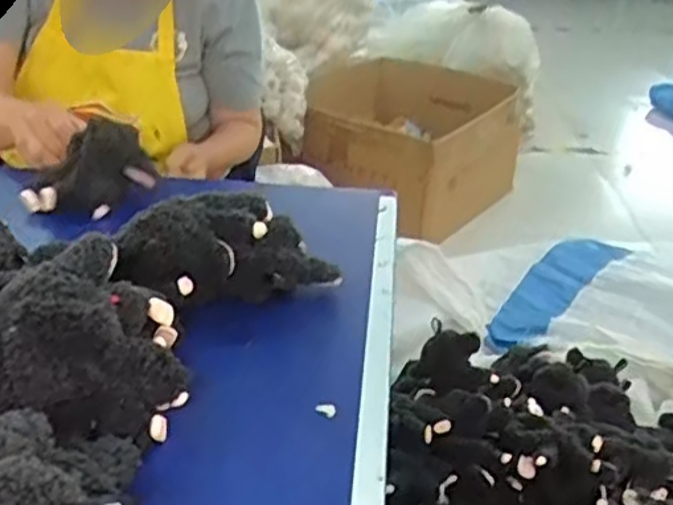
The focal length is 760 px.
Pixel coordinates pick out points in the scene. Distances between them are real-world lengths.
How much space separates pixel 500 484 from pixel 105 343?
70.6 centimetres

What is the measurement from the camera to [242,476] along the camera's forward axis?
1.543 feet

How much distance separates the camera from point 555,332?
4.822 feet

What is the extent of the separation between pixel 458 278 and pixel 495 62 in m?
0.878

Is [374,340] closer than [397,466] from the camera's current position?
Yes

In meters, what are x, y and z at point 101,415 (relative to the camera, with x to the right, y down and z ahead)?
(-0.140, 0.097, 0.453)

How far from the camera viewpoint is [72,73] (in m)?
1.011

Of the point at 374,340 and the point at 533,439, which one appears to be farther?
the point at 533,439

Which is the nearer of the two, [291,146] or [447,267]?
[447,267]

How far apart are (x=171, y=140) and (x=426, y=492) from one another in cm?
60.3

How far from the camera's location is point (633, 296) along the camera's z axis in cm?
147.9

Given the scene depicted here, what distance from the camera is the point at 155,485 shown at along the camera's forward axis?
44.6 centimetres

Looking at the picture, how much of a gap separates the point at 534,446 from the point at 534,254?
0.609 m

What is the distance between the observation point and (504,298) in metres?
1.491

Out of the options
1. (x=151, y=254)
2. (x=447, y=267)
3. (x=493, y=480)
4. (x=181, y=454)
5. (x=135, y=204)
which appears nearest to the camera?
(x=181, y=454)

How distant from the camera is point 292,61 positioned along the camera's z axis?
5.544 ft

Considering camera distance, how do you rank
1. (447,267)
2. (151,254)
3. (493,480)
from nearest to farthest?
(151,254) < (493,480) < (447,267)

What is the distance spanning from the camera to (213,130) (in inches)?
48.01

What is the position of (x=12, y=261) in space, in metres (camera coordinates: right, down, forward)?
(-0.248, 0.007, 0.585)

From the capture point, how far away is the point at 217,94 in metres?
1.182

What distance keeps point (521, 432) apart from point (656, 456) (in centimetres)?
19.2

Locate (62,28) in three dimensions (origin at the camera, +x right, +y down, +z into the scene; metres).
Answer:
(-0.364, -0.298, 1.014)

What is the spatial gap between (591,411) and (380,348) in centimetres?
62.7
